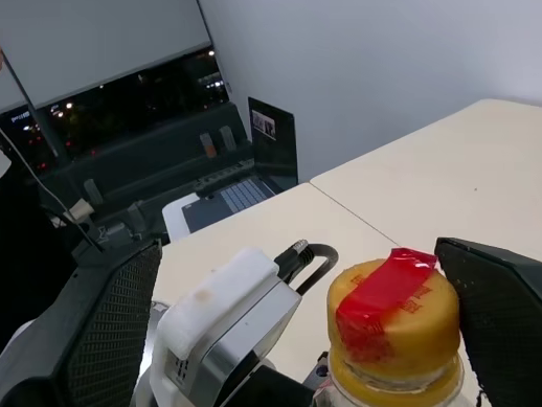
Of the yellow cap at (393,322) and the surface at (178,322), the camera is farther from the surface at (178,322).
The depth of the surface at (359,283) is 91 mm.
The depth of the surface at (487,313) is 78 mm.
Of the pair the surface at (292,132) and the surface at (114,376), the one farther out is the surface at (292,132).
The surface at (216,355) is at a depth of 112 mm.
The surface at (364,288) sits 89 mm from the camera.
